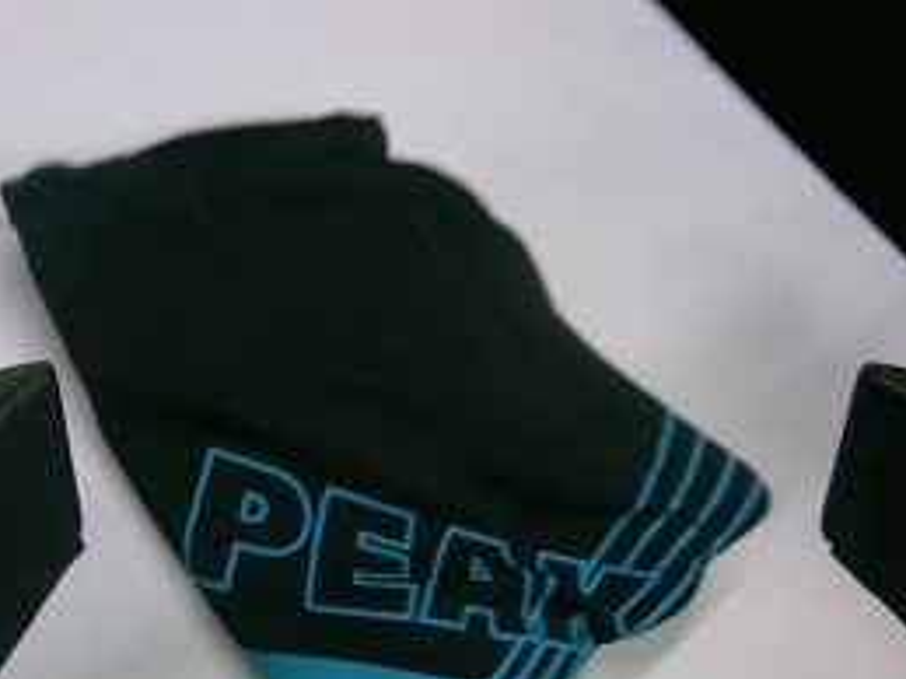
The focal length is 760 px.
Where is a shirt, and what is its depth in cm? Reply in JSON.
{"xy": [355, 460], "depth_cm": 22.7}
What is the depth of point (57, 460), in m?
0.080
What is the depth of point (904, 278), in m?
0.467
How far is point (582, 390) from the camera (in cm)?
25.8
